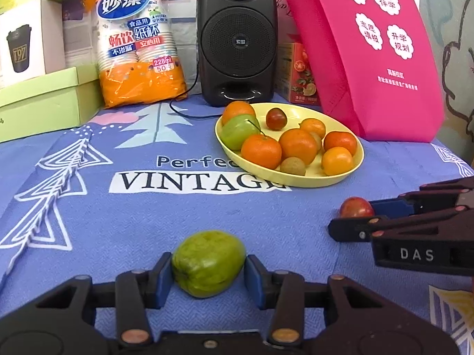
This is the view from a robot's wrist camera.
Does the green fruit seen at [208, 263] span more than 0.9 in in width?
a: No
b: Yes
b
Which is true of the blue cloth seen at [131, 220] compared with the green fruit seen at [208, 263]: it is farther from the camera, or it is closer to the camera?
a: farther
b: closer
a
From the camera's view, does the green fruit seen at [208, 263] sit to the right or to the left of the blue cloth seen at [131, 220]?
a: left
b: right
b
